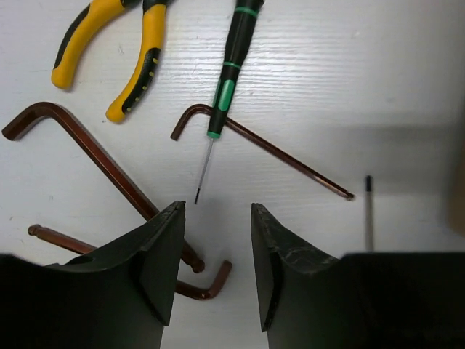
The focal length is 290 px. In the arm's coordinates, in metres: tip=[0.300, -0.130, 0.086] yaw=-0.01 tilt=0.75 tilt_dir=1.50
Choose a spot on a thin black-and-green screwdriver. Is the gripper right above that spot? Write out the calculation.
Thin black-and-green screwdriver: at (245, 11)
Going straight down, the gripper lands at: (216, 185)
Error right in the image ≈ 0.021 m
Error up in the image ≈ 0.119 m
Image right, in the arm's axes = (cos(yaw), sin(yaw)) = (cos(-0.01), sin(-0.01)) = (1.000, -0.010)
Image up, in the arm's axes = (-sin(yaw), cos(yaw)) = (0.010, 1.000)
Move = error right × image right + error up × image up = 0.021 × (1.000, -0.010) + 0.119 × (0.010, 1.000) = (0.022, 0.119) m
Goal = tip + move = (0.300, -0.130) + (0.022, 0.119) = (0.322, -0.011) m
Distance to move = √(0.022² + 0.119²) = 0.121 m
Lined up (within 0.02 m)? 0.121 ≥ 0.02, so no
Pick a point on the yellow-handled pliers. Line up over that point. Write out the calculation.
Yellow-handled pliers: at (80, 27)
Going straight down, the gripper lands at: (216, 185)
Error right in the image ≈ -0.089 m
Error up in the image ≈ 0.109 m
Image right, in the arm's axes = (cos(yaw), sin(yaw)) = (cos(-0.01), sin(-0.01)) = (1.000, -0.010)
Image up, in the arm's axes = (-sin(yaw), cos(yaw)) = (0.010, 1.000)
Move = error right × image right + error up × image up = -0.089 × (1.000, -0.010) + 0.109 × (0.010, 1.000) = (-0.088, 0.110) m
Goal = tip + move = (0.300, -0.130) + (-0.088, 0.110) = (0.212, -0.020) m
Distance to move = √((-0.088)² + 0.110²) = 0.141 m
Lined up already (within 0.02 m)? 0.141 ≥ 0.02, so no
